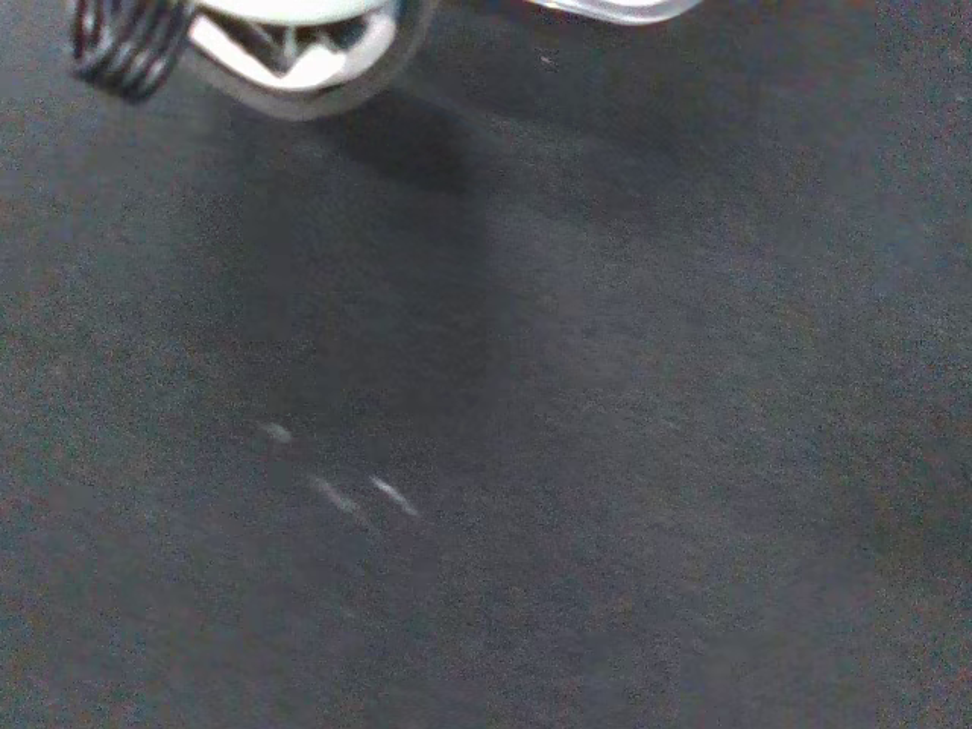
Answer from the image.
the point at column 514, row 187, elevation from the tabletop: 0.0 cm
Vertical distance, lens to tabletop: 9.5 cm
